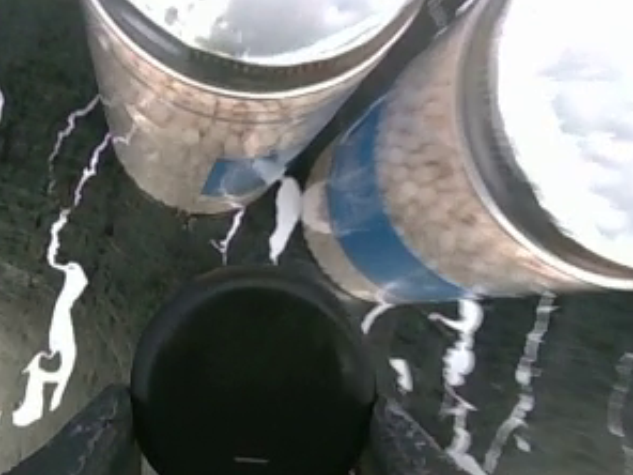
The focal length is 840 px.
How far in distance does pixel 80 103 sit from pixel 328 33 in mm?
158

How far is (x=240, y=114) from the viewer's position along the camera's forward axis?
14.1 centimetres

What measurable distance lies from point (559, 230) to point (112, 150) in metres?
0.169

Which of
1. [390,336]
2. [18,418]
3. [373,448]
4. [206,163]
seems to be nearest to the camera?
[373,448]

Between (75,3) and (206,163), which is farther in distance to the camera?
(75,3)

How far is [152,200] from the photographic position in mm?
261

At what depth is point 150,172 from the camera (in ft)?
0.727

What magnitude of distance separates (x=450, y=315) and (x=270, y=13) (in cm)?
17.4

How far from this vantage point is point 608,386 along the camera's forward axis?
286 mm

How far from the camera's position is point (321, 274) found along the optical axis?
0.886 feet

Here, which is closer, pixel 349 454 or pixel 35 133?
pixel 349 454

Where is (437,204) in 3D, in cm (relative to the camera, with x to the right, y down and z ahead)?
(2.2, -0.6, 15.6)

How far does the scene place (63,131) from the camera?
259 mm

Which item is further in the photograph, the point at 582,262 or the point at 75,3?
the point at 75,3

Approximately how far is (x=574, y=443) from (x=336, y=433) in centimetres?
17.3

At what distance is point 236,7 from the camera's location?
120 mm

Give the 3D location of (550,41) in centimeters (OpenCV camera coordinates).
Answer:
(3.4, -2.8, 12.7)

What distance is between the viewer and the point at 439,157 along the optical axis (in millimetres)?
148

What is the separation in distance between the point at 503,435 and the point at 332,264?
84 millimetres

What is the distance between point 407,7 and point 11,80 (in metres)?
0.170

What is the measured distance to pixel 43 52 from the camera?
0.260 meters

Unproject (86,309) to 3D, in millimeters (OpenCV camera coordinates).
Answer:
(-71, 22, 255)

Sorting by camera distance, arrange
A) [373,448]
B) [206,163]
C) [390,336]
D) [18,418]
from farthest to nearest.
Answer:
[390,336], [18,418], [206,163], [373,448]
